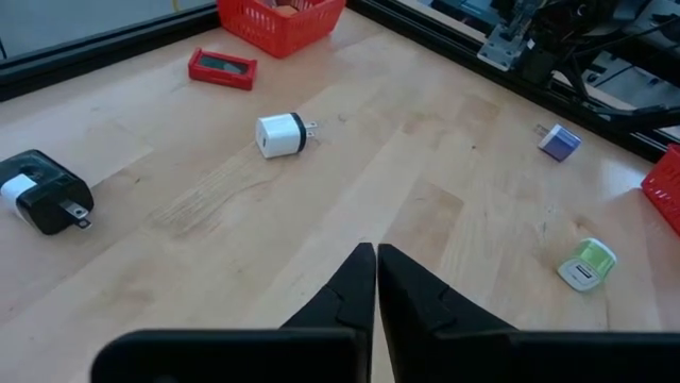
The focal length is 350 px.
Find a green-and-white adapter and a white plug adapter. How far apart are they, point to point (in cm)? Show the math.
Green-and-white adapter: pixel (587, 264), depth: about 27.2 cm
White plug adapter: pixel (281, 135), depth: about 27.8 cm
Offset in the image plane: about 26.6 cm
Depth offset = 27.8 - 27.2 = 0.6 cm
Straight-line distance = sqrt(offset in the image plane^2 + depth offset^2) = sqrt(26.6^2 + 0.6^2) = 26.6 cm
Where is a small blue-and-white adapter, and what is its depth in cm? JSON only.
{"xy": [559, 143], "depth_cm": 40.0}
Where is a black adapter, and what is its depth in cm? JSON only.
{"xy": [43, 192], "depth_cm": 18.9}
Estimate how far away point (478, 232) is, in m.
0.300
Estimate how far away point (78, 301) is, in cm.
18.7
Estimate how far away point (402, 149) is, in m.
0.348
